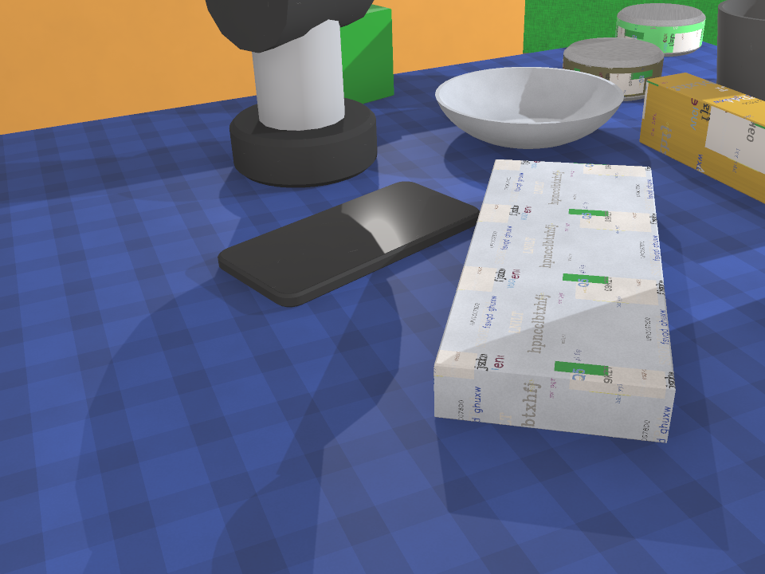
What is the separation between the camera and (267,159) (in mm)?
588

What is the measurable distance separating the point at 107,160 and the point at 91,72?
42.8 cm

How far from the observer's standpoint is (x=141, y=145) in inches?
26.88

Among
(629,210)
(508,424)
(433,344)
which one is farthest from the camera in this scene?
(629,210)

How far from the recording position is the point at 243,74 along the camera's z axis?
43.36 inches

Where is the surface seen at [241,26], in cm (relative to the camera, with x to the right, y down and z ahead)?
(-9.1, -16.9, 56.1)

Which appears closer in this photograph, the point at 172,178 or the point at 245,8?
the point at 245,8

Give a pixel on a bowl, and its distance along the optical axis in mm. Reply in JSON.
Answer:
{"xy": [528, 104], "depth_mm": 709}

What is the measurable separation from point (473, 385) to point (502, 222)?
0.139m

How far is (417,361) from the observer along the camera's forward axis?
0.411 m

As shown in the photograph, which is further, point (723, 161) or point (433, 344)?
point (723, 161)

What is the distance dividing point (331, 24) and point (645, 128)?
245 mm

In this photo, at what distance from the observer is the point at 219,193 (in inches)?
23.41

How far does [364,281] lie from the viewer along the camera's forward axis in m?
0.481

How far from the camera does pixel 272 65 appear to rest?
0.578 metres

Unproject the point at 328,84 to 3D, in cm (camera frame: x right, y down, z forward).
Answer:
(-3.7, -13.9, 59.0)

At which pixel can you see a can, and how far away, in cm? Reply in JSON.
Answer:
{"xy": [617, 62], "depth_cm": 71.7}

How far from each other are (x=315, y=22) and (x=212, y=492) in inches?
13.25

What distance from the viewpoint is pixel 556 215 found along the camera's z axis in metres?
0.479
